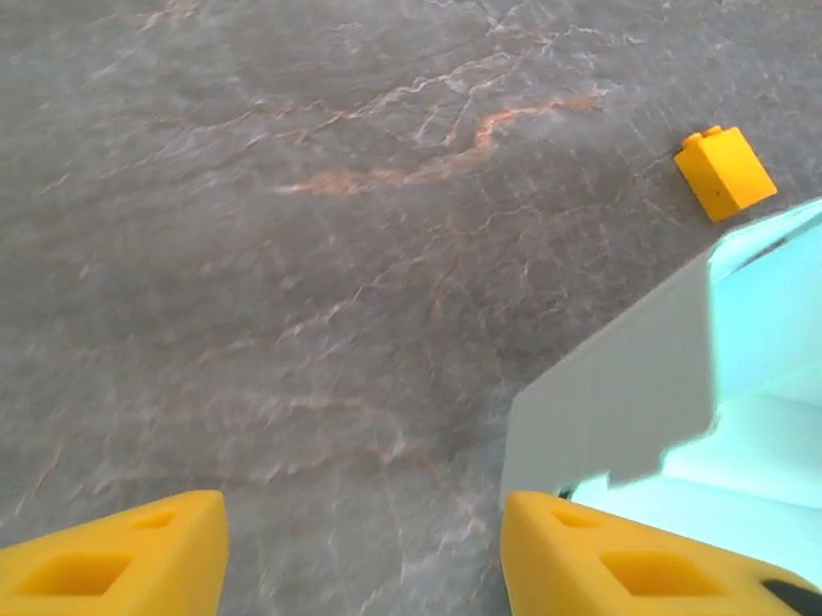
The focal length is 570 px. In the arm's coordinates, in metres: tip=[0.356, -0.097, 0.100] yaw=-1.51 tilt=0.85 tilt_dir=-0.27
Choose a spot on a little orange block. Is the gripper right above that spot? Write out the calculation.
Little orange block: at (718, 164)
Spot straight below the gripper: (267, 513)
Gap right in the picture ≈ 0.204 m
Gap up in the picture ≈ 0.153 m
Picture right, in the arm's axes = (cos(yaw), sin(yaw)) = (cos(-1.51), sin(-1.51)) = (0.061, -0.998)
Picture up, in the arm's axes = (-sin(yaw), cos(yaw)) = (0.998, 0.061)
Move = gap right × picture right + gap up × picture up = 0.204 × (0.061, -0.998) + 0.153 × (0.998, 0.061) = (0.165, -0.194) m
Goal = tip + move = (0.356, -0.097) + (0.165, -0.194) = (0.521, -0.291) m
Distance to move = √(0.165² + (-0.194)²) = 0.255 m
Lined up (within 0.02 m)? 0.255 ≥ 0.02, so no
